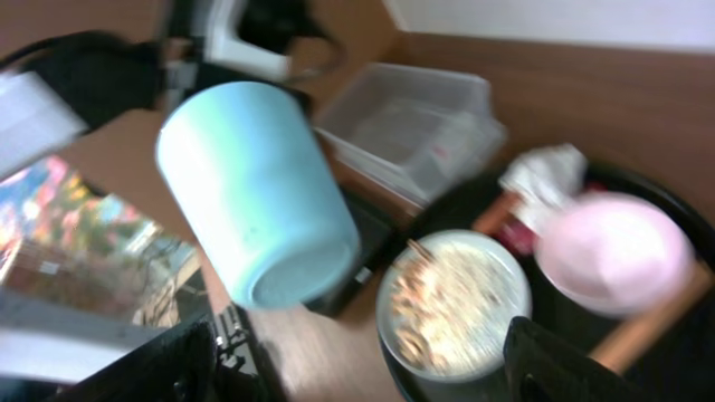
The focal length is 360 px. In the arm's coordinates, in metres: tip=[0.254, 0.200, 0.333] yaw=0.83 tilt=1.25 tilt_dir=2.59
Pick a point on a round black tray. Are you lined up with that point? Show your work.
Round black tray: pixel (574, 324)
Where the gripper would land if lowered vertically: below the picture
Offset right in the picture ~ 0.060 m
Offset up in the picture ~ 0.127 m
Picture right, in the arm's axes = (cos(yaw), sin(yaw)) = (cos(0.83), sin(0.83)) = (0.675, 0.738)
Picture up, in the arm's axes = (-sin(yaw), cos(yaw)) = (-0.738, 0.675)
Move = offset right * picture right + offset up * picture up = 0.060 * (0.675, 0.738) + 0.127 * (-0.738, 0.675) = (-0.053, 0.130) m
New position = tip + move = (0.254, 0.200) + (-0.053, 0.130) = (0.201, 0.330) m
Length of the move = sqrt((-0.053)**2 + 0.130**2) = 0.140 m
Lined up (within 0.02 m)? 0.140 >= 0.02, so no
